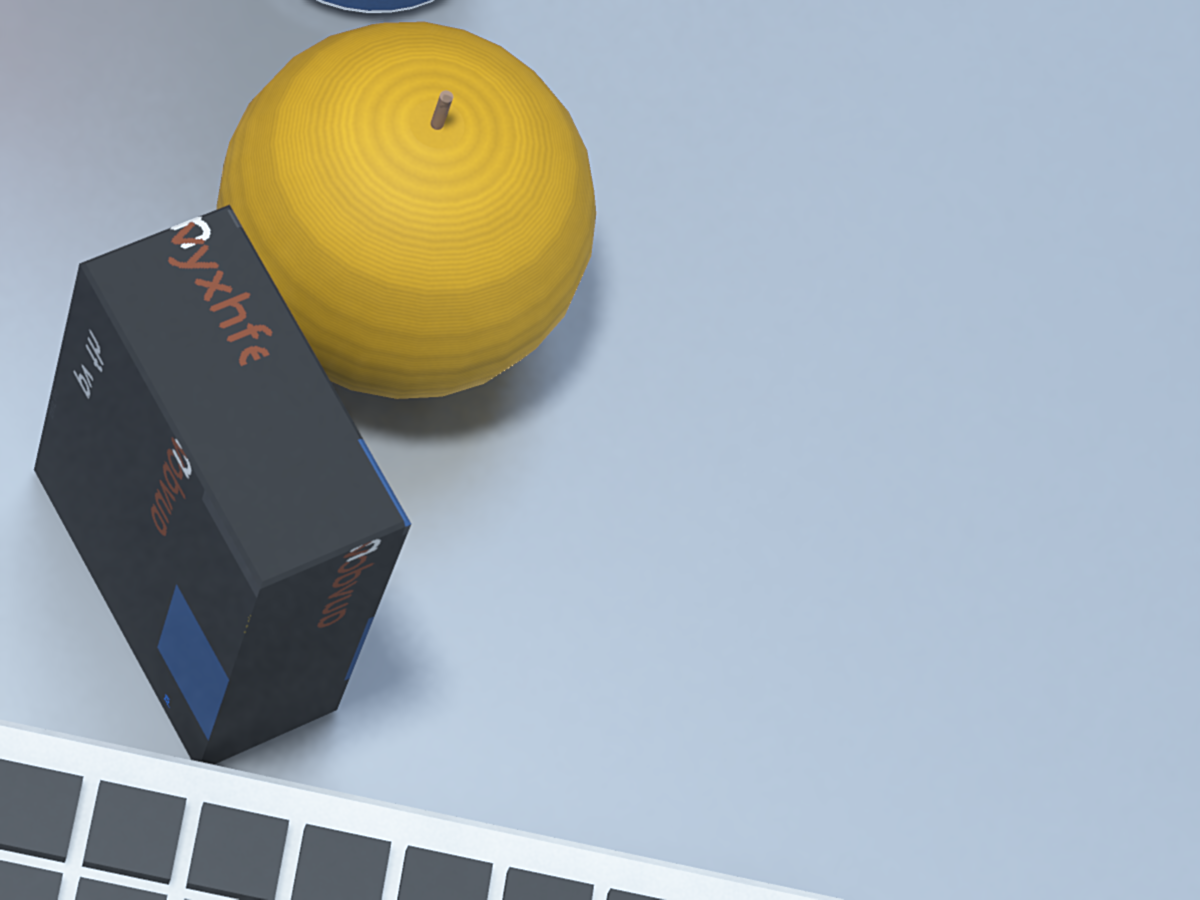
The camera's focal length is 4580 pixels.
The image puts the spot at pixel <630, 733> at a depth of 87.0 centimeters.
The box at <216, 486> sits 78.0 centimeters from the camera.
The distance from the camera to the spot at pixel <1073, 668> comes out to 89.6 centimeters.
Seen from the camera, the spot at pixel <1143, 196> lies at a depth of 94.7 centimeters.
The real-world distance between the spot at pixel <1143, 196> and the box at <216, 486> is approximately 25.1 centimeters.
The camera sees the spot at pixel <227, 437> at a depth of 78.5 centimeters.
